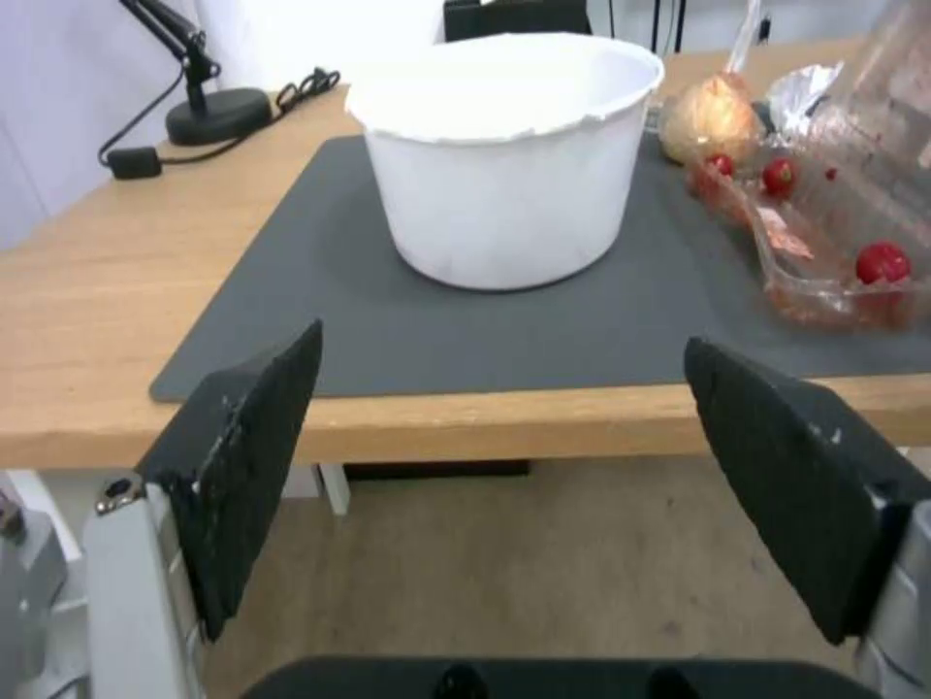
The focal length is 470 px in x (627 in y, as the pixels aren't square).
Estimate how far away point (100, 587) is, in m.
0.06
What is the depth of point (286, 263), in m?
0.39
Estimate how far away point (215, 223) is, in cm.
45.7
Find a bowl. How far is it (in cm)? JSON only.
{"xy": [504, 164], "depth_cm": 27.3}
